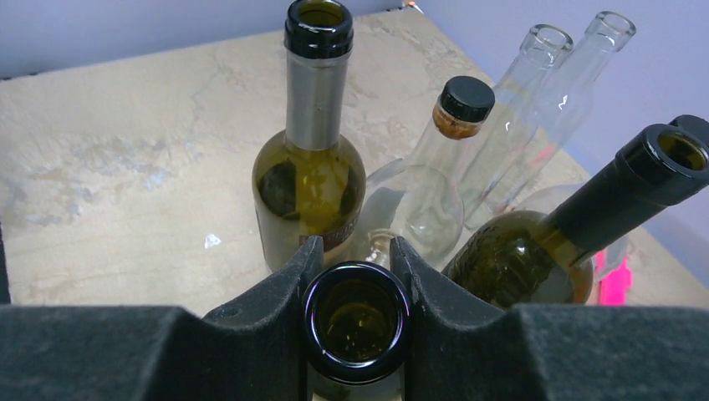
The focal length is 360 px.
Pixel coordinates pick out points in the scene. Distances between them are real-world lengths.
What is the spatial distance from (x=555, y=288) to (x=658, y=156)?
8.8cm

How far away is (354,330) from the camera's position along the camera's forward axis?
0.109 m

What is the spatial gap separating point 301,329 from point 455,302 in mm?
43

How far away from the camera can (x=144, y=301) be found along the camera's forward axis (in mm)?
349

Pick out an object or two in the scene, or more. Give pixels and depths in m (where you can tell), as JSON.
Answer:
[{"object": "dark wine bottle", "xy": [356, 321], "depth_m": 0.110}, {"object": "black-capped clear bottle", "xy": [442, 150]}, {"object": "dark green bottle", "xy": [576, 233], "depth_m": 0.171}]

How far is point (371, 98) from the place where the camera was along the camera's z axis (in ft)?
1.834

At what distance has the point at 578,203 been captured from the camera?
0.545 ft

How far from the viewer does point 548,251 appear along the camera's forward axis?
0.189m

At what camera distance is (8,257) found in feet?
1.155

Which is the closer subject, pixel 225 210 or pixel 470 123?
pixel 470 123

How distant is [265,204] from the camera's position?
223 millimetres

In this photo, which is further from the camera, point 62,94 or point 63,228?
point 62,94

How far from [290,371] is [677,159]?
16.0 centimetres

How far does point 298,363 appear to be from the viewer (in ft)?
0.320

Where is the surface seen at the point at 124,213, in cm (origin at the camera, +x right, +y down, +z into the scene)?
(-26.0, 0.7, 39.5)

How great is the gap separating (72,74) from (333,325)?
1.927 ft

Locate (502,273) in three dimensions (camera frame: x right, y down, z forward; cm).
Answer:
(8.1, 3.8, 20.8)

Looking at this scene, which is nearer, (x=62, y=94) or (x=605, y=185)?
(x=605, y=185)
